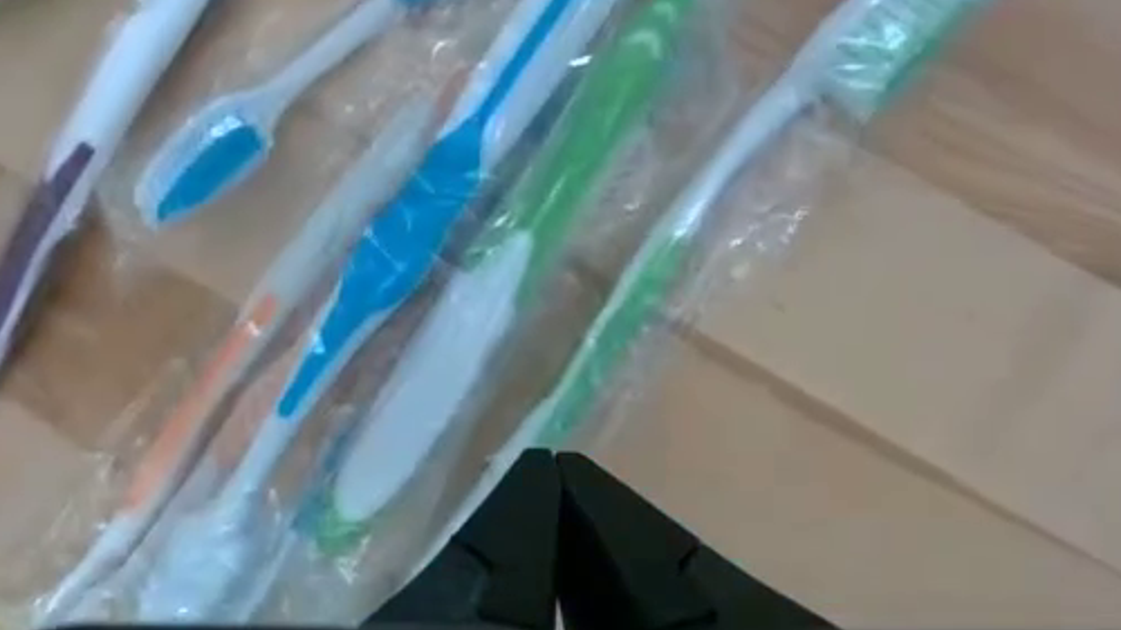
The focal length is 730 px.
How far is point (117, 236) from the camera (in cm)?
15.3
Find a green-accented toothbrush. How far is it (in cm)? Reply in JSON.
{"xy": [514, 254], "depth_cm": 14.0}
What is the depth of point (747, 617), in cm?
6.0
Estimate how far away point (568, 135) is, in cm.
13.7
